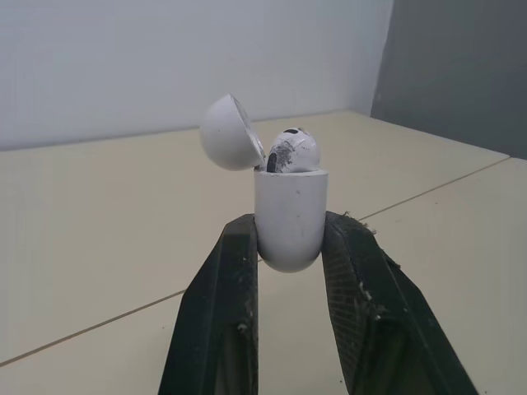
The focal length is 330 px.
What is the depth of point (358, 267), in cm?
6.6
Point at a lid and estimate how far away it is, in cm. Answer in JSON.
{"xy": [231, 144], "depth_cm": 8.3}
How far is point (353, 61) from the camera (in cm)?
79.5
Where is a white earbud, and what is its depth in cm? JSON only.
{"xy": [295, 152], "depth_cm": 8.2}
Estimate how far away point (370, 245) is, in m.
0.072
